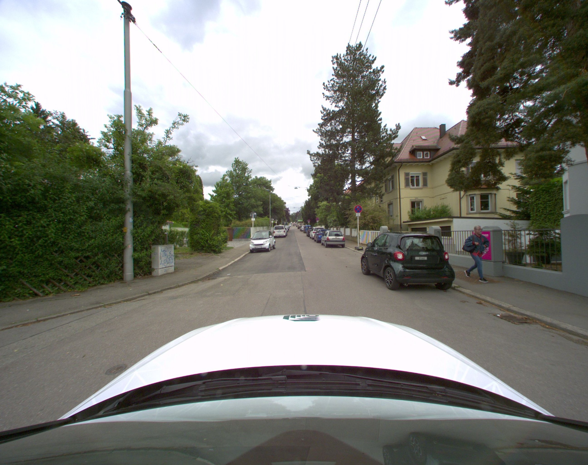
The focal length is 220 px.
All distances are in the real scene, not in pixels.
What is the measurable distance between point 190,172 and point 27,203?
4.02m

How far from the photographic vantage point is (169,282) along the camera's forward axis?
23.0ft

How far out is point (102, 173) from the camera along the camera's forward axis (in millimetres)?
6598

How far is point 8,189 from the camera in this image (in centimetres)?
492

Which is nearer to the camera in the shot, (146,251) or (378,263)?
(378,263)

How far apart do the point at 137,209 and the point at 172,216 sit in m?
1.72

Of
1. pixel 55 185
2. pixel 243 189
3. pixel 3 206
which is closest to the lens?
pixel 3 206

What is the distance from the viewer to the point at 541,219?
14.9 metres

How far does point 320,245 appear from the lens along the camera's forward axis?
64.2 feet

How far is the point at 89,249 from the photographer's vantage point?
623 centimetres

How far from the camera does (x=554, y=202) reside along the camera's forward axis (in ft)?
46.6

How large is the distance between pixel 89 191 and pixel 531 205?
79.7 ft

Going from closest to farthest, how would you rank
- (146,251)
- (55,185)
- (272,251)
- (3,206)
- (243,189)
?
(3,206), (55,185), (146,251), (272,251), (243,189)

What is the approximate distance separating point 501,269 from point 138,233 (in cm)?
1156

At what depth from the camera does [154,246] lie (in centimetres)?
811

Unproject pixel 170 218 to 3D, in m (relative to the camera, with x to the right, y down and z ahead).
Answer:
(-5.59, -0.52, 9.64)

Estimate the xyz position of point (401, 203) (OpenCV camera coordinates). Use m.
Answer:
(11.93, -3.20, 25.35)

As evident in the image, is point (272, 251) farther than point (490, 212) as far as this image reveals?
No

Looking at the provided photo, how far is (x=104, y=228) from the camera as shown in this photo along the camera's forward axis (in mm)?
6539

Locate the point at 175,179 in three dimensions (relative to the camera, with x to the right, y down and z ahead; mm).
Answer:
(-4552, -1894, 8179)

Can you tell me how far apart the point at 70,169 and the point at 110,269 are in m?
3.10

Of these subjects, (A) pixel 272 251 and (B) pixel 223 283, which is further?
(A) pixel 272 251

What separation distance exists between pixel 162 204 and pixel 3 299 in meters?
4.34
